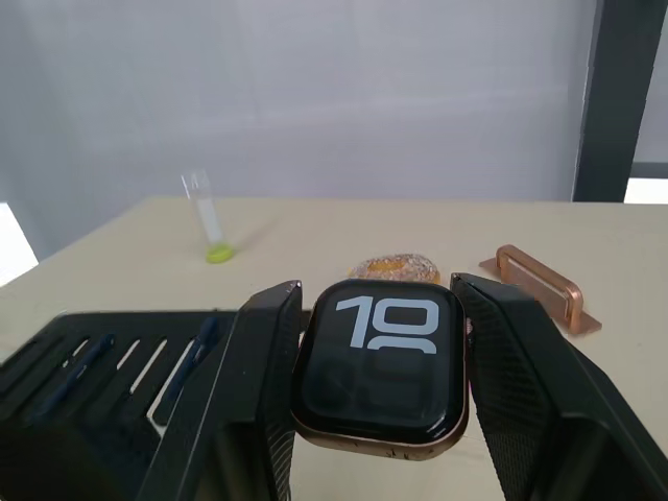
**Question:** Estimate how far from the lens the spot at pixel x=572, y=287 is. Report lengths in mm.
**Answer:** 349 millimeters

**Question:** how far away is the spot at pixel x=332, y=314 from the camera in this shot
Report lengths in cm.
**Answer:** 9.5 centimeters

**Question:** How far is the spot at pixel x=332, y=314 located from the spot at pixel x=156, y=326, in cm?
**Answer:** 6.1 centimeters

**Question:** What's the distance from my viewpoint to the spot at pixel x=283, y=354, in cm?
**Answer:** 7.5 centimeters

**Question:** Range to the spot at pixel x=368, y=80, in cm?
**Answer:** 73.4 centimeters

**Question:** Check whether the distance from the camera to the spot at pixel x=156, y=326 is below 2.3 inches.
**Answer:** no

